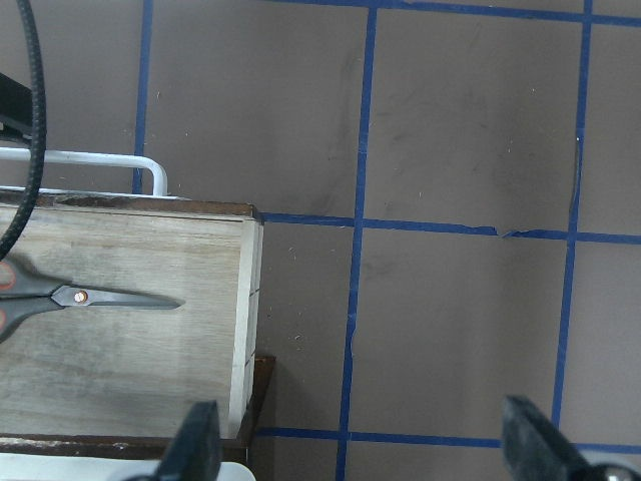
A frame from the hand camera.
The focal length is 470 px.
Lateral shift needed to align the end effector with the white handle near x=7, y=152 in inches?
Probably 10.3 inches left.
Give me the fingertip distance to the scissors near x=30, y=293. Report lengths in inches.
13.2 inches from the fingertips.
How far to go forward till I'm level with the white handle near x=7, y=152 in inches?
I'd say 8.4 inches.
Is moving up or moving down in the wrist cam view what aims the gripper at the white handle near x=7, y=152?
Up.
